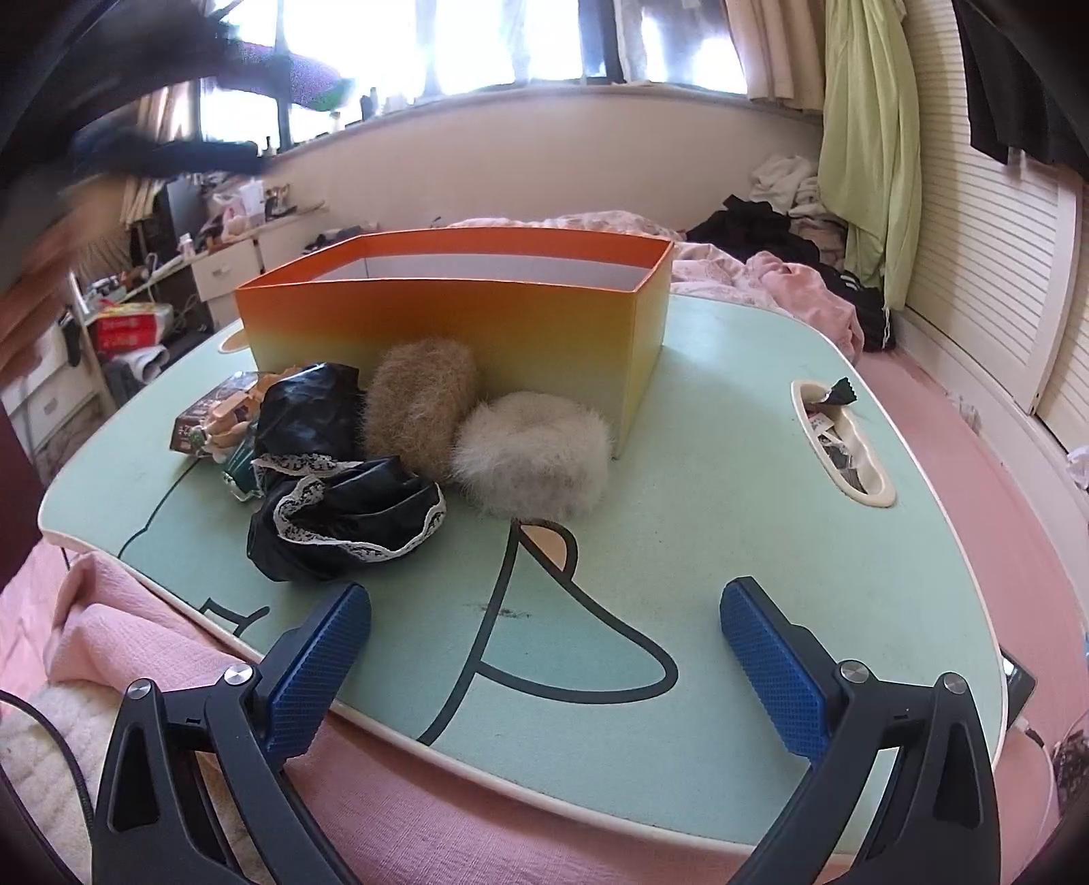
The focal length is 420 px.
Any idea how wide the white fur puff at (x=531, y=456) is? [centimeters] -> Close to 5.2 cm.
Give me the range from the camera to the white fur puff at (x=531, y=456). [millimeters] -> About 134 mm from the camera.
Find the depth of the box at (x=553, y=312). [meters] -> Roughly 0.137 m.
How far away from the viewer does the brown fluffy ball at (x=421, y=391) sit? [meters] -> The brown fluffy ball at (x=421, y=391) sits about 0.142 m away.
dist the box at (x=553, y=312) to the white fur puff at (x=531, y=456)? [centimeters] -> Looks like 5.0 cm.
